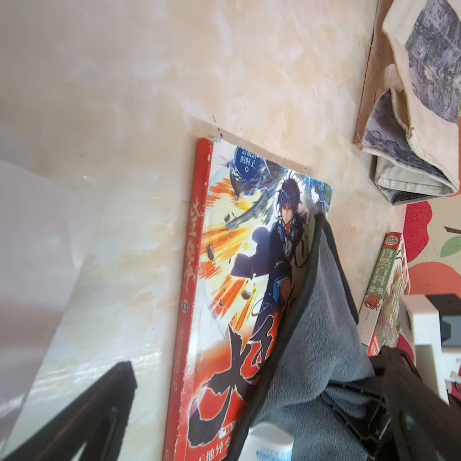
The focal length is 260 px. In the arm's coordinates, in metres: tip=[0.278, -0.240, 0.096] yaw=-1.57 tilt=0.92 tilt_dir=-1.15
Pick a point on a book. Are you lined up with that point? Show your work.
Book: at (257, 204)
Going straight down, the gripper lands at: (147, 306)
Gap right in the image ~ 0.078 m
Gap up in the image ~ 0.052 m
Image right, in the arm's axes = (cos(yaw), sin(yaw)) = (cos(-1.57), sin(-1.57)) = (0.001, -1.000)
Image up, in the arm's axes = (-sin(yaw), cos(yaw)) = (1.000, 0.001)
Move = gap right * image right + gap up * image up = 0.078 * (0.001, -1.000) + 0.052 * (1.000, 0.001) = (0.052, -0.078) m
New position = tip + move = (0.278, -0.240) + (0.052, -0.078) = (0.330, -0.318) m
Length of the move = sqrt(0.052**2 + (-0.078)**2) = 0.094 m
Lined up (within 0.02 m)? 0.094 >= 0.02, so no
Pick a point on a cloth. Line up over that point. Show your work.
Cloth: at (408, 114)
Going straight down, the gripper lands at: (147, 306)
Gap right in the image ~ 0.285 m
Gap up in the image ~ 0.141 m
Image right, in the arm's axes = (cos(yaw), sin(yaw)) = (cos(-1.57), sin(-1.57)) = (0.001, -1.000)
Image up, in the arm's axes = (-sin(yaw), cos(yaw)) = (1.000, 0.001)
Move = gap right * image right + gap up * image up = 0.285 * (0.001, -1.000) + 0.141 * (1.000, 0.001) = (0.141, -0.285) m
New position = tip + move = (0.278, -0.240) + (0.141, -0.285) = (0.419, -0.525) m
Length of the move = sqrt(0.141**2 + (-0.285)**2) = 0.318 m
Lined up already (within 0.02 m)? 0.318 >= 0.02, so no
